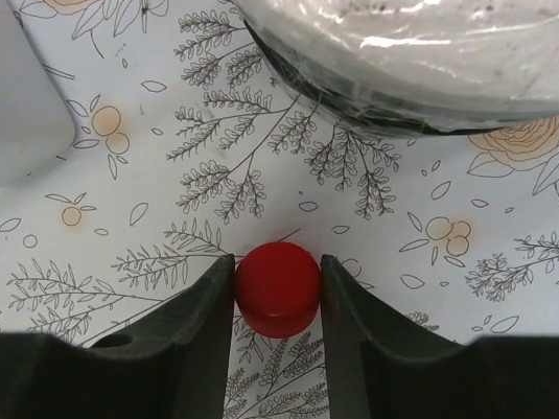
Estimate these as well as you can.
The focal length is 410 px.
If I tell someone standing where the camera is to look left of the red cap at <278, 279> to find the opaque white bottle at <8, 119>, is that correct advice? Answer: Yes
If x runs from the photo's left edge rightward, is the red cap at <278, 279>'s x minus the opaque white bottle at <8, 119>'s x positive? Answer: Yes
